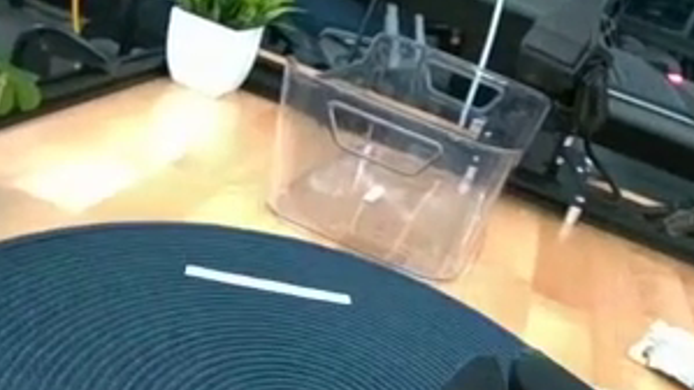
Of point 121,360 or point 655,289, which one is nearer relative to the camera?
point 121,360

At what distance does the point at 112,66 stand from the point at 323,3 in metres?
0.485

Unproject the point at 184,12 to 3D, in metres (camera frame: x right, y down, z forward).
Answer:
(-0.146, -0.165, 0.714)

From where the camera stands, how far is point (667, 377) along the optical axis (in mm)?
489

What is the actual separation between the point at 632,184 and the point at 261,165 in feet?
2.079

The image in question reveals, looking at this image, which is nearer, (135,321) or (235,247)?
(135,321)

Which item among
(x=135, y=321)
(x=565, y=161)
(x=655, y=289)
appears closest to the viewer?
(x=135, y=321)

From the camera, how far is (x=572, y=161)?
762mm

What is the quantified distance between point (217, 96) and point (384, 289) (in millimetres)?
337

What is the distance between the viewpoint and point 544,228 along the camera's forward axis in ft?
2.245

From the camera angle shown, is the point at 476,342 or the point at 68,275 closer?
the point at 68,275

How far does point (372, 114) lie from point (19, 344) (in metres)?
0.249

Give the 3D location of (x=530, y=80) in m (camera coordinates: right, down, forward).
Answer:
(0.174, -0.108, 0.705)

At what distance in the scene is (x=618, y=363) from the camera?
48.8cm

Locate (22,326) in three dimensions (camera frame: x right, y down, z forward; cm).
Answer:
(-14.6, 6.0, 34.9)

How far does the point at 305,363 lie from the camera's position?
1.267ft

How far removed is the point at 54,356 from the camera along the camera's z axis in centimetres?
33.5

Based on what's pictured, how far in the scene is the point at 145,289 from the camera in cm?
40.8

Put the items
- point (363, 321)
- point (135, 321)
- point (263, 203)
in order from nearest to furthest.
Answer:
point (135, 321) < point (363, 321) < point (263, 203)

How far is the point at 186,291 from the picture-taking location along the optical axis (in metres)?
0.418

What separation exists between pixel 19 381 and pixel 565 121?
1.803ft

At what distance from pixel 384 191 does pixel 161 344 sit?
197 mm

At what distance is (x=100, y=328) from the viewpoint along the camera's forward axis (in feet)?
1.196
